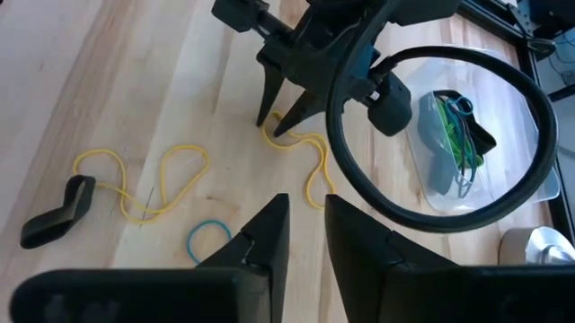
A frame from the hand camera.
| the spot at pixel 199,22 camera depth (cm) | 30.7 |
| the spot at pixel 269,78 observed depth (cm) | 27.0 |
| front-most of the spot at pixel 507,39, the spot at pixel 139,160 | spot at pixel 139,160 |
| farther from camera (the spot at pixel 446,135 vs the spot at pixel 127,179) | spot at pixel 446,135 |
